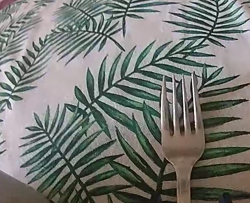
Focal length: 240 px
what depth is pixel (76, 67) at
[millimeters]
219 millimeters
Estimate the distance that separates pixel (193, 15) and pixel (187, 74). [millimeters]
83 millimeters
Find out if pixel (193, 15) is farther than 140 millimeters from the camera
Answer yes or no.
yes
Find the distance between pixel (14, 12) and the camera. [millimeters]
403 millimeters
